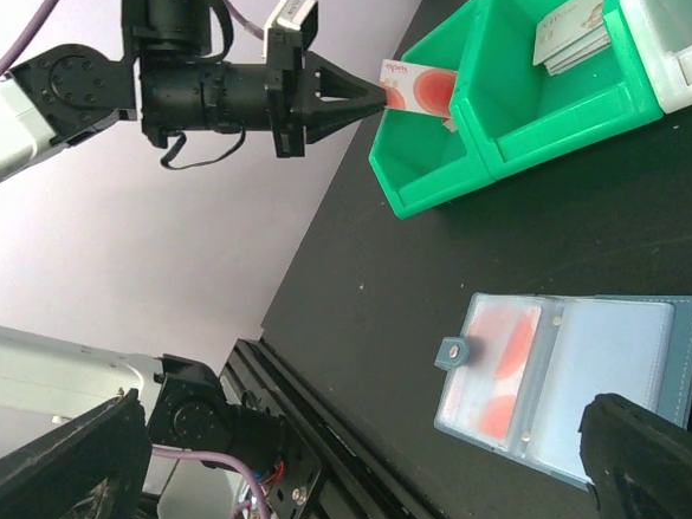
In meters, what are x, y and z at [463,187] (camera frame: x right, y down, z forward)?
(0.096, -0.059, 0.380)

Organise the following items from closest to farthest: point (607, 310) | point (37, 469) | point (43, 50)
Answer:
point (37, 469), point (607, 310), point (43, 50)

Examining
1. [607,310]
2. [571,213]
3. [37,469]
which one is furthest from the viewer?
[571,213]

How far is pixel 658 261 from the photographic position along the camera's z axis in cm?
24.9

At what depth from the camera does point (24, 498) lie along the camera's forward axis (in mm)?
62

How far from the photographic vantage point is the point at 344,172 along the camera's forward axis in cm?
71.7

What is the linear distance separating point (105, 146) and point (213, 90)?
1.230 feet

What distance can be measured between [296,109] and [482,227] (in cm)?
18.2

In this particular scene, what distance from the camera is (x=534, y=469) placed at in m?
0.255

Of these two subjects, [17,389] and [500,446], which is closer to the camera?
[500,446]

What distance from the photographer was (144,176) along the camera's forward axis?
0.692 meters

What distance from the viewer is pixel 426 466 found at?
1.053 ft

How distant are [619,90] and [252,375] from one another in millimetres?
528

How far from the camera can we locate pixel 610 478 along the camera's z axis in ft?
0.272

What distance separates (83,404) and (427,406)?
0.281 meters

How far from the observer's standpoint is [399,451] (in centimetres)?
35.0

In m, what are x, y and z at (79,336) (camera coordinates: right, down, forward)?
(-0.392, 0.113, 0.680)

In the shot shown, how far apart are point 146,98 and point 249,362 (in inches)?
16.00

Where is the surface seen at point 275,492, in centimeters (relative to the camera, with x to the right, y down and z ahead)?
(-6.8, 22.4, 44.4)

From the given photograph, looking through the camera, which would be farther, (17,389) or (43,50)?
(43,50)

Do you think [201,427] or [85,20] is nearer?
[201,427]

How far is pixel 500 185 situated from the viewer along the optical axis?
390mm

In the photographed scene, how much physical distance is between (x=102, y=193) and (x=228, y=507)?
1.515 ft
